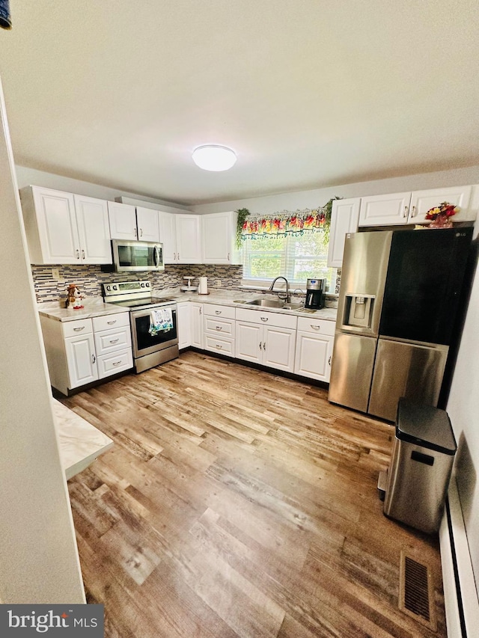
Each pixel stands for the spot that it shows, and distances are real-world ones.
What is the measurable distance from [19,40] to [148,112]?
632 mm

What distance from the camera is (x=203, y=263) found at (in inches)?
164

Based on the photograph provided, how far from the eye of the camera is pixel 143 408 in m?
2.50

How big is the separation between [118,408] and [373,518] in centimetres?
228

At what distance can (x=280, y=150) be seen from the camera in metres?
2.10

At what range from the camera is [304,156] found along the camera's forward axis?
2.22 m

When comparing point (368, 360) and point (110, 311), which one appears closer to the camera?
point (368, 360)

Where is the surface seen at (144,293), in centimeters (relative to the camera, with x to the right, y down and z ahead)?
(-148, -39, 383)

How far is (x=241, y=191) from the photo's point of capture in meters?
3.43

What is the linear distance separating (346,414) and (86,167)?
146 inches

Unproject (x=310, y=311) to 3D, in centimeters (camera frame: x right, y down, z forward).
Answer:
(87, -9, 302)

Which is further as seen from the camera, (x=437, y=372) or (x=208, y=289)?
(x=208, y=289)

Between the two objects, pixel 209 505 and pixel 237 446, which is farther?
pixel 237 446

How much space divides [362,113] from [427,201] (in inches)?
47.4

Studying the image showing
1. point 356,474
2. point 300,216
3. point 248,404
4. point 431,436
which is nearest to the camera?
point 431,436

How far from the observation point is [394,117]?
1.56 metres

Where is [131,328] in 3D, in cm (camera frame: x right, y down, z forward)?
(-137, 12, 313)

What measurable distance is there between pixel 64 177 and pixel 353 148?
3.14 metres

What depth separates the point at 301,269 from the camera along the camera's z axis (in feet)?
11.5

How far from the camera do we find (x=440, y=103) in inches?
55.6

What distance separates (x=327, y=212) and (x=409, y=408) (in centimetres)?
238

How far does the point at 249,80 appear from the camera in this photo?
128 cm

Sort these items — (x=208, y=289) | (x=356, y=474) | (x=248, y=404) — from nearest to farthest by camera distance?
(x=356, y=474)
(x=248, y=404)
(x=208, y=289)
